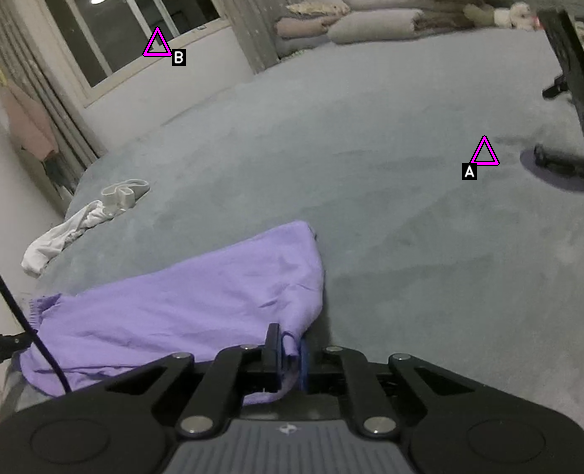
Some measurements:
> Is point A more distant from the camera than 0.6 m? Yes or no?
No.
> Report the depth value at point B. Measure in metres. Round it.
Measured from the camera, point B is 2.16 m away.
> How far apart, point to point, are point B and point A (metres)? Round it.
The direct distance between point B and point A works out to 2.86 m.
